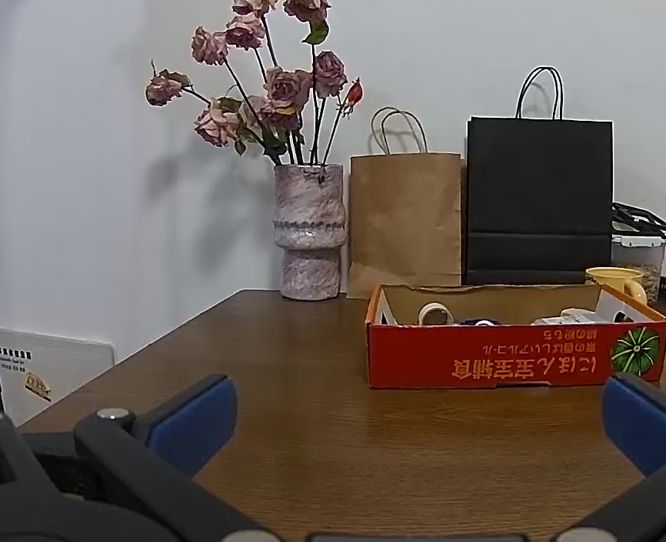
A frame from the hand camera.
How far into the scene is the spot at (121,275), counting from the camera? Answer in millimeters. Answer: I'd estimate 1232 millimeters.
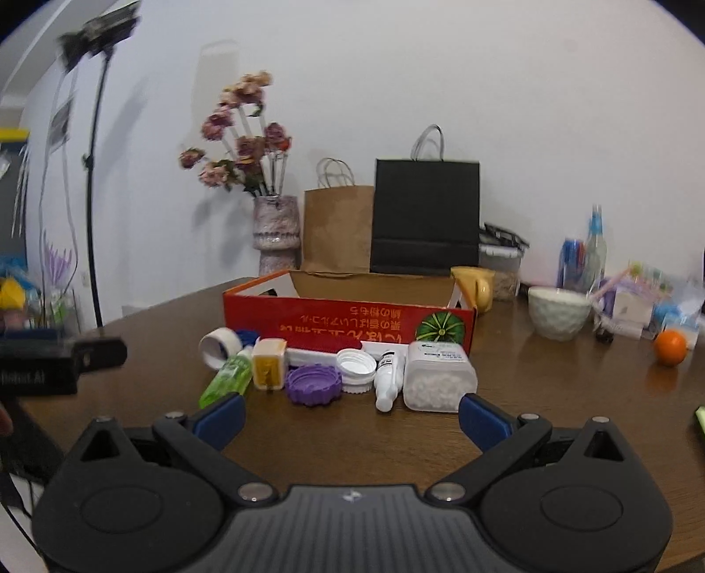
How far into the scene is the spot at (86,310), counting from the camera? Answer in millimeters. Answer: I'd estimate 1392 millimeters.
